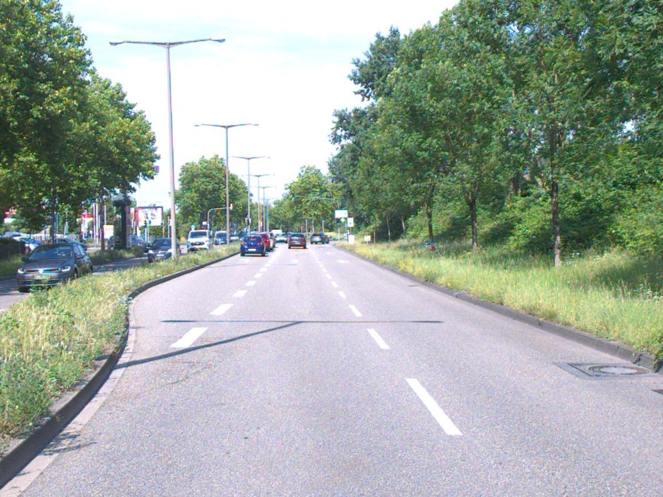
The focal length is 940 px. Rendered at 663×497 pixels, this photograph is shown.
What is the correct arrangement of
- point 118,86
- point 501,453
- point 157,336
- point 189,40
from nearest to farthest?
1. point 501,453
2. point 157,336
3. point 189,40
4. point 118,86

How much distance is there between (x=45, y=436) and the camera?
674 centimetres

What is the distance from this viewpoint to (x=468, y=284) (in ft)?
81.7

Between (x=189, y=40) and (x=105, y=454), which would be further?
(x=189, y=40)

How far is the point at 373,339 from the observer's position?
14506 mm

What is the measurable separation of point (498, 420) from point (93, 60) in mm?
38973

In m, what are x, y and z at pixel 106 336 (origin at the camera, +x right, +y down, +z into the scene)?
(-2.91, 1.08, 12.08)

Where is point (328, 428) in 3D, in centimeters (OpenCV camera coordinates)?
(-3, 139, 760)

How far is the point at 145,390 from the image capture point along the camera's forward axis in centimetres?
936

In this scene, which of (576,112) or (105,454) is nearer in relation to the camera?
(105,454)

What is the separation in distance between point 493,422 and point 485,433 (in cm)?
49

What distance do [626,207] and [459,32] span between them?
31.9ft

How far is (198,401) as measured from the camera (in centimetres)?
891

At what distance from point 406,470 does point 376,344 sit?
297 inches

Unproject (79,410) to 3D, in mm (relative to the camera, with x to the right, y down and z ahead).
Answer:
(-2197, 1350, 8155)

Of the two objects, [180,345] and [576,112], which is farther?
[576,112]

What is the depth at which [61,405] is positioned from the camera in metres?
7.69

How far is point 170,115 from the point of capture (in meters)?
42.6

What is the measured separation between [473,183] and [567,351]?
34005 millimetres

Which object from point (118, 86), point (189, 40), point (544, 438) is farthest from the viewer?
point (118, 86)

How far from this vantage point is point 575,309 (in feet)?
53.2

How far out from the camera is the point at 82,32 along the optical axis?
135ft

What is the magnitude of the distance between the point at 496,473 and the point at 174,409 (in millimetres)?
3355
